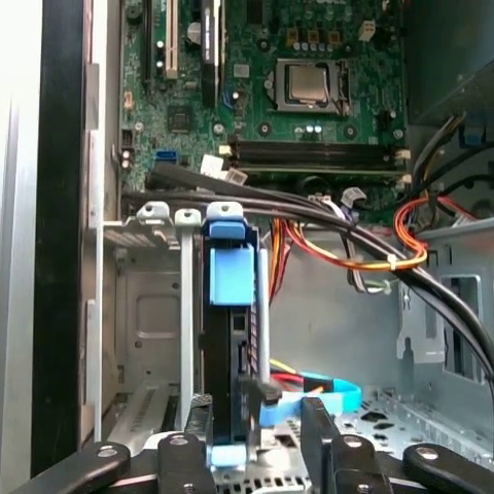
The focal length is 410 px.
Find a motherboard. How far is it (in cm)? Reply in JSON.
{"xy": [285, 87], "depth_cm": 34.4}
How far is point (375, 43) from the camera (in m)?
0.36
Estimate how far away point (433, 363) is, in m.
0.32
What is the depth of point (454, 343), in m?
0.35
